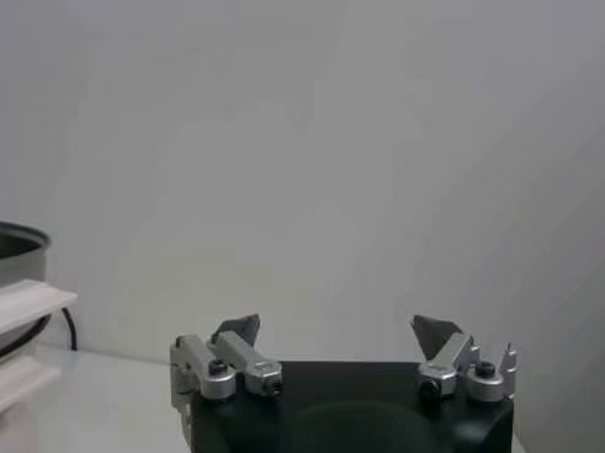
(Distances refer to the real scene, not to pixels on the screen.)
The segment joining the spot at pixel (324, 191) and the spot at pixel (143, 261) has a length of 29.4 cm.
The spot at pixel (590, 202) and the spot at pixel (312, 328) are 41.8 cm apart.
Of the two, the spot at pixel (143, 261) and the spot at pixel (578, 220), the one nearest the camera is the spot at pixel (578, 220).
The straight-line distance between the spot at pixel (578, 220) and the spot at pixel (468, 95) is 22.4 cm.
Along the camera's viewing axis, the spot at pixel (590, 202) is 51.8 cm out.
The spot at pixel (324, 191) has a depth from the camera of 56.6 cm.
